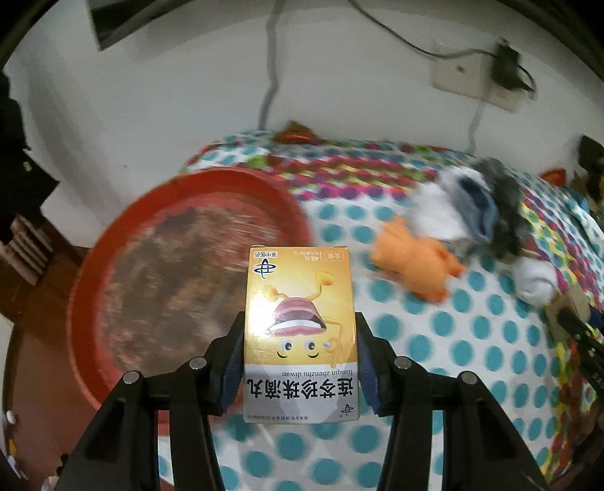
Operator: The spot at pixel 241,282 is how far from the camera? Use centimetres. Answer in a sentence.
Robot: Along the camera's viewing axis, the spot at pixel 241,282 is 22.9 centimetres out.
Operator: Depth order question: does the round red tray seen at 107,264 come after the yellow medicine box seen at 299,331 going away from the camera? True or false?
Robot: true
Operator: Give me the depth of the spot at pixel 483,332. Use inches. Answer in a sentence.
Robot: From where the picture was taken, the spot at pixel 483,332 is about 6.4 inches away.
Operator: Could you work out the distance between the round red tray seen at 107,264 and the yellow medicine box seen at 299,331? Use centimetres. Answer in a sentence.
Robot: The yellow medicine box seen at 299,331 lies at a distance from the round red tray seen at 107,264 of about 34.0 centimetres.
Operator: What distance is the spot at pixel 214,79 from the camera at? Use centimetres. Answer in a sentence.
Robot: From where the picture was taken, the spot at pixel 214,79 is about 32.6 centimetres away.
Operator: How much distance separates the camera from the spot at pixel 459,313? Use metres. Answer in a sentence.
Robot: From the lens, the spot at pixel 459,313 is about 0.179 metres away.
